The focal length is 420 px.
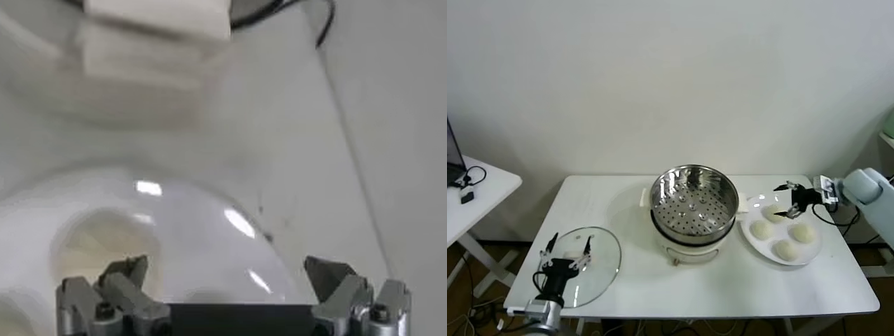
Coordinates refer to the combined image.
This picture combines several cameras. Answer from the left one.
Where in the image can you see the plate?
(192, 228)

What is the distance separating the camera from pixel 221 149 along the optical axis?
424 millimetres

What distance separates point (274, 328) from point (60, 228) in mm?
227

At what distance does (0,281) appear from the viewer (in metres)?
0.295

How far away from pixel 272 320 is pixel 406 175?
371 millimetres

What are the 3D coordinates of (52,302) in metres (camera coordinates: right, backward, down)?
(-0.129, -0.307, 0.101)

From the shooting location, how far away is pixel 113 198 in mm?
351

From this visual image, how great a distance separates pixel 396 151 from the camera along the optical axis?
0.489m

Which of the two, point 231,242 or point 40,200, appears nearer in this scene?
point 40,200

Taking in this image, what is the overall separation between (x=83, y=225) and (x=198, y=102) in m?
0.175

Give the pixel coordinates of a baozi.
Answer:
(104, 248)

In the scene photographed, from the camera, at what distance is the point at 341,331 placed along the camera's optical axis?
15.2cm

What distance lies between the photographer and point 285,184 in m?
0.442

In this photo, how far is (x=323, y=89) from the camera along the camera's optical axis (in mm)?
516

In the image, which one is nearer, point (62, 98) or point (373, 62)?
point (62, 98)

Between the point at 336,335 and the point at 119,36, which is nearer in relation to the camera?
the point at 336,335

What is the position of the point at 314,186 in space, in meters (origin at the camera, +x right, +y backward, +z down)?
(0.099, -0.458, 0.019)

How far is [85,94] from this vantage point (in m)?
0.384

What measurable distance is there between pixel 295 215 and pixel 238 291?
0.105m
